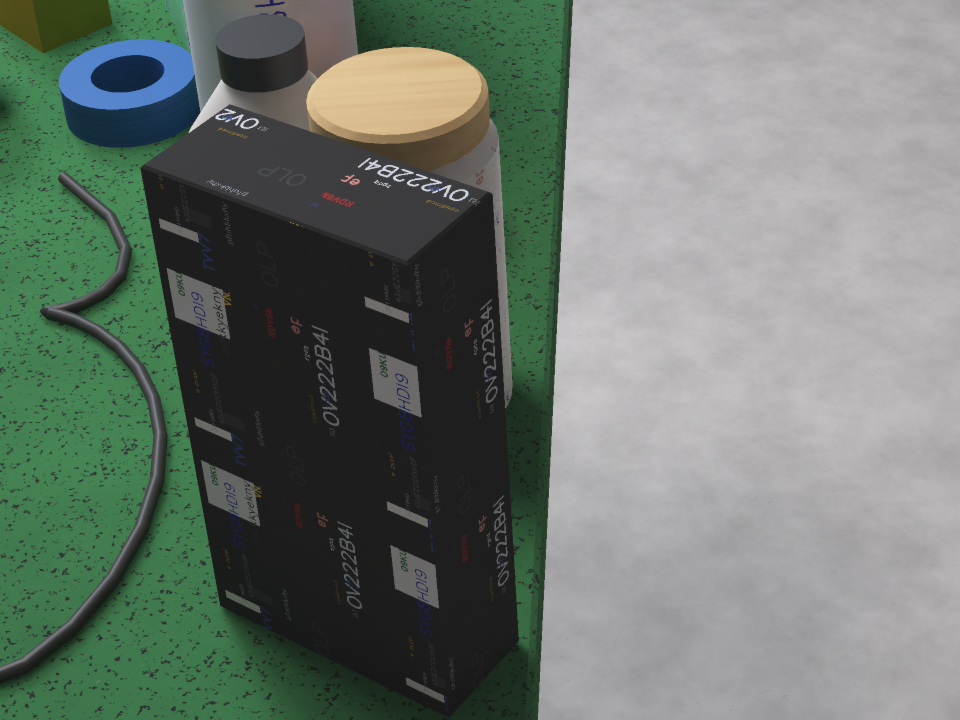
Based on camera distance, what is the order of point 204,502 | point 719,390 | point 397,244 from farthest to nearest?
point 719,390 > point 204,502 > point 397,244

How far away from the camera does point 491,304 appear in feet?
1.84

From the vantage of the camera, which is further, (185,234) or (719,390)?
(719,390)

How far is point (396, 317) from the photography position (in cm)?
53.3

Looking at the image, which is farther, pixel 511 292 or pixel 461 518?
pixel 511 292

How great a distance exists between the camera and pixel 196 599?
669 mm

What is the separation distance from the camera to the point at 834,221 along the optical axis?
2.07m

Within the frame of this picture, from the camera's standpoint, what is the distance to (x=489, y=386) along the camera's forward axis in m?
0.58

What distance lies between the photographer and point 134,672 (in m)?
0.65

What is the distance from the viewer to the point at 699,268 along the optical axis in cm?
202.3

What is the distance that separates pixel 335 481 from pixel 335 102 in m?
0.14

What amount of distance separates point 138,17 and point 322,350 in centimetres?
46.4

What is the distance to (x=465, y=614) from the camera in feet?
2.00

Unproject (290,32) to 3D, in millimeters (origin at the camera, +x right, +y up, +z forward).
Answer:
(-64, 110, 699)

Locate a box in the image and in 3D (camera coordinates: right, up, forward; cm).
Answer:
(343, 397), at (-3.7, -1.0, 56.5)

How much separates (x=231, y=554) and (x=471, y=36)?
1.233 feet

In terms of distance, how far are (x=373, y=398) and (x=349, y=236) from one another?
0.166 ft

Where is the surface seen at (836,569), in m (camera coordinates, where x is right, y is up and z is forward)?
(0.289, -0.170, 1.686)
